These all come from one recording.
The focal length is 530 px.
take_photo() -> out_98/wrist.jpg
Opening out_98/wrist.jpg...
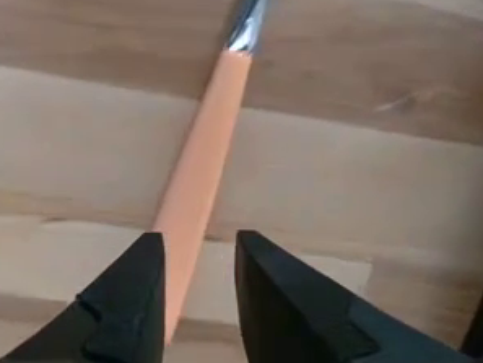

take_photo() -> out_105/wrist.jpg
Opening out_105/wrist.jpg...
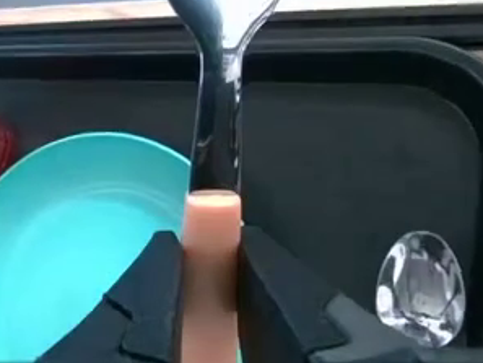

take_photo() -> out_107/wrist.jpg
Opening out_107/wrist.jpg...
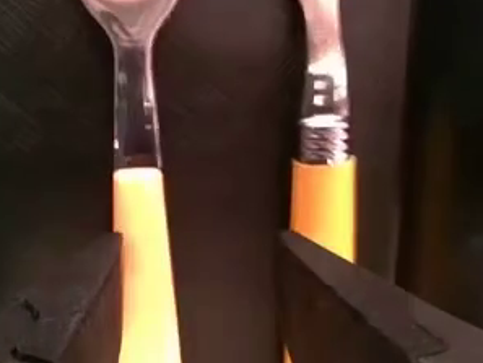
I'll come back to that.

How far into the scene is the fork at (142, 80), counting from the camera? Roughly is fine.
11 cm
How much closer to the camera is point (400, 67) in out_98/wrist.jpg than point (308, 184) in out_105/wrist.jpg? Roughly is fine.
14 cm
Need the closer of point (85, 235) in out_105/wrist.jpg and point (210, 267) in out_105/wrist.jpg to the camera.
point (210, 267) in out_105/wrist.jpg
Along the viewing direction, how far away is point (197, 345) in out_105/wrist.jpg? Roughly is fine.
10 cm
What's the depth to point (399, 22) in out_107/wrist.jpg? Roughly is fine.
12 cm
